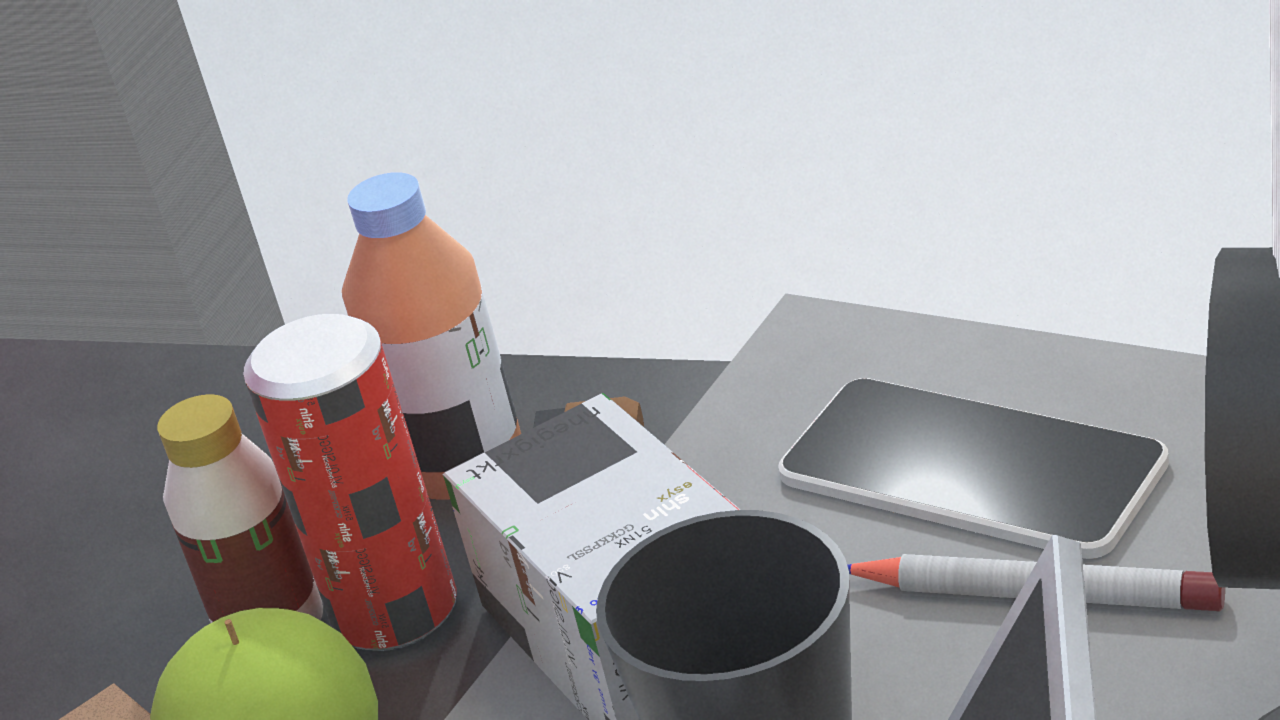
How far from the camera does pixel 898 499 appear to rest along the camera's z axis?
0.935 m

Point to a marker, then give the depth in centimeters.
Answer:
(1015, 574), 87.7 centimeters

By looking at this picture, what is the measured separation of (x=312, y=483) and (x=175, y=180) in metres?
1.211

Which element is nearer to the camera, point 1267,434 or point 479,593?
point 1267,434

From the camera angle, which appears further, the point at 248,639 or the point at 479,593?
the point at 479,593

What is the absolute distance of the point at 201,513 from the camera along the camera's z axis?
0.903 metres

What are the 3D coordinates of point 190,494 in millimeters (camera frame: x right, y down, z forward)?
(-175, 52, 903)

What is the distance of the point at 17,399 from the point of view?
1142mm

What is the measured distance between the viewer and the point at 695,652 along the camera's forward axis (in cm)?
81.3

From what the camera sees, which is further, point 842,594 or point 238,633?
point 238,633

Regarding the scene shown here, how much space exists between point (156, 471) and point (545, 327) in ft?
5.386

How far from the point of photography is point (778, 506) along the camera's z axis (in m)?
0.959

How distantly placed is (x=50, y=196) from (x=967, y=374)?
1241 millimetres

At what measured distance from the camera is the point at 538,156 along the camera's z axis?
3042mm

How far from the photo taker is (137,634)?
0.972m

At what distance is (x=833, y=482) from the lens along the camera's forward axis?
95.2 cm

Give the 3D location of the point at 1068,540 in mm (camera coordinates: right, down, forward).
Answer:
(111, 47, 604)

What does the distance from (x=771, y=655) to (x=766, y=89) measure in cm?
230.8

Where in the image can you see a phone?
[976,465]
